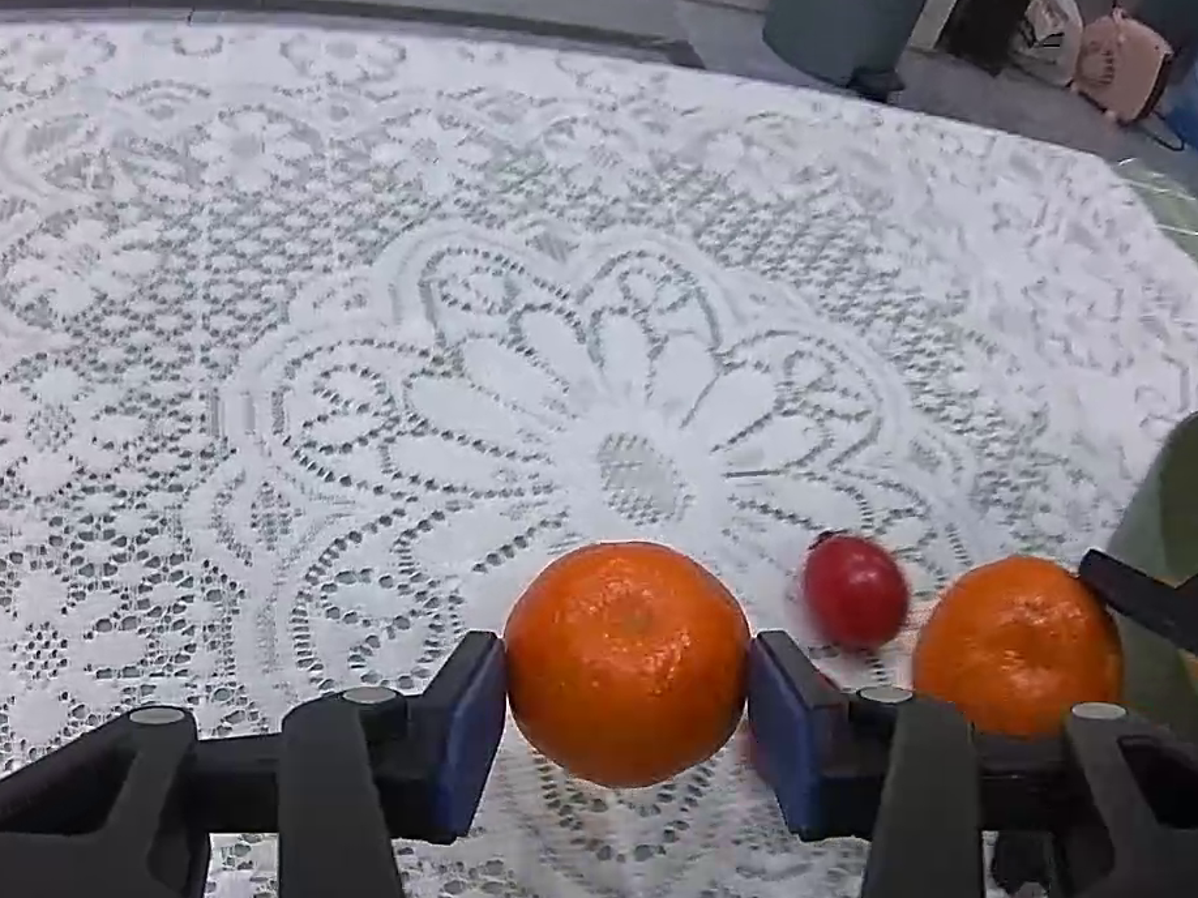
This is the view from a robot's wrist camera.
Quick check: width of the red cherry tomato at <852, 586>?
1.2 inches or so.
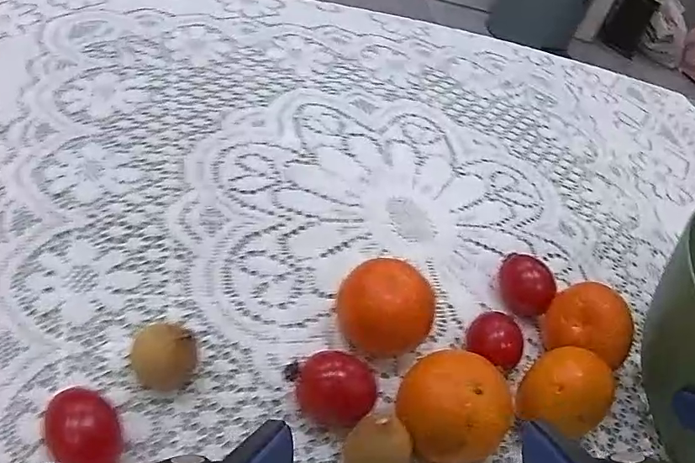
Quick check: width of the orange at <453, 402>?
1.7 inches or so.
